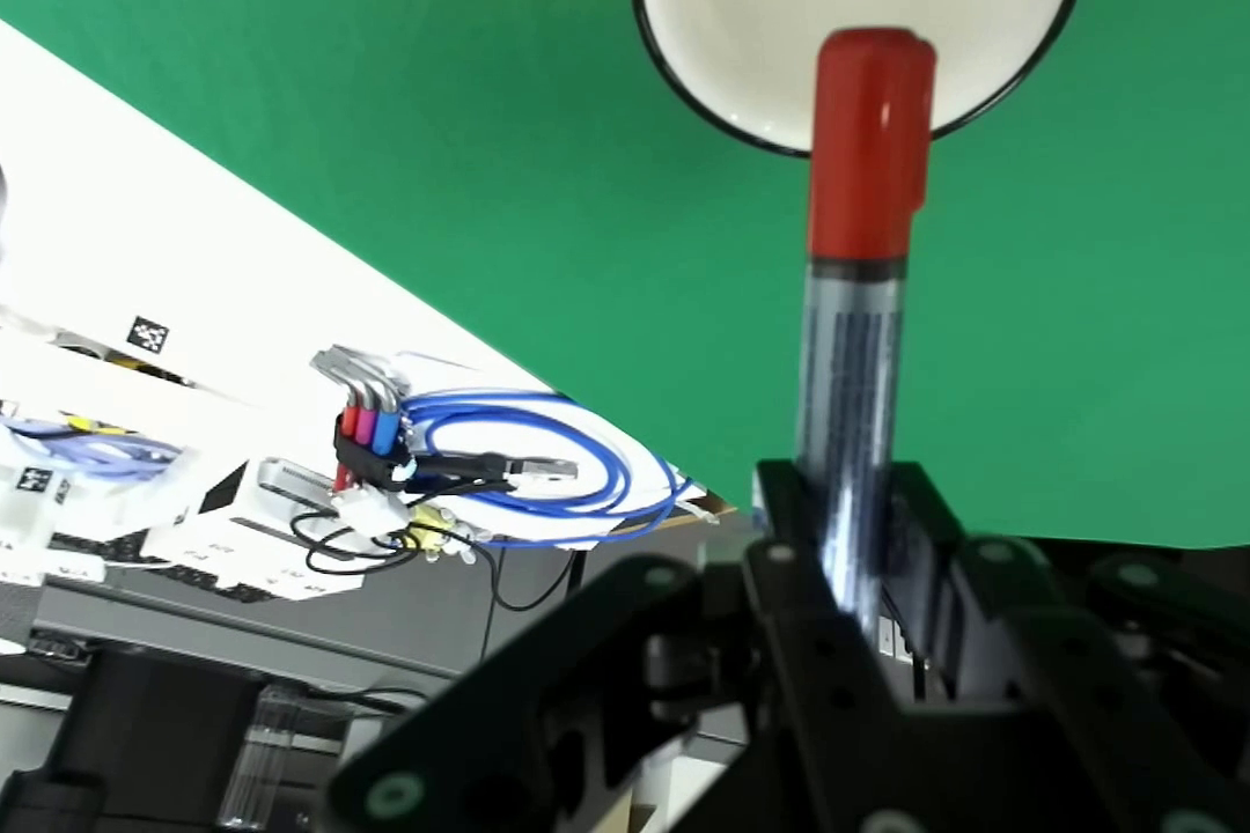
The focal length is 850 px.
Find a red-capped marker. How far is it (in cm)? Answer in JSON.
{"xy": [875, 65], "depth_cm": 13.1}
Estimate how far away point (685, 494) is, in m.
0.72
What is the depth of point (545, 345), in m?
0.49
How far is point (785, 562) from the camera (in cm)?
12.5
